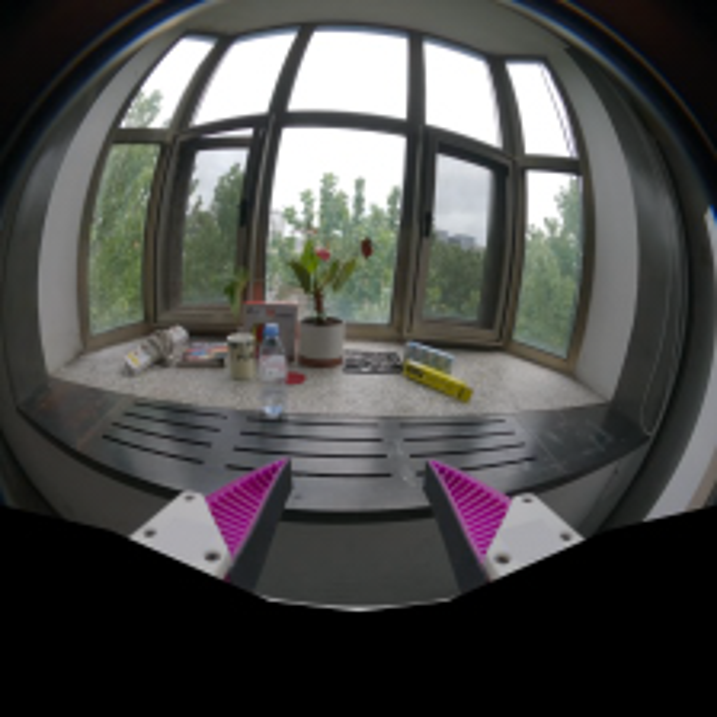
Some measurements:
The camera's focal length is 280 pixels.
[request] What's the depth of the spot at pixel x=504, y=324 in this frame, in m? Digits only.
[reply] 1.372
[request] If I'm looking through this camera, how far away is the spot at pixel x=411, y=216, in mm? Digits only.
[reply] 1207
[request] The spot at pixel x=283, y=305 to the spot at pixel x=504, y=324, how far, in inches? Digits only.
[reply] 44.6
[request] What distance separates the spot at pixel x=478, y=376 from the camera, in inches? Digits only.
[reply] 40.9
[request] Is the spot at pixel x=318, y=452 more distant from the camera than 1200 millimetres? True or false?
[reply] false
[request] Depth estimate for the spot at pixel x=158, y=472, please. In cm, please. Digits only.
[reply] 39.3
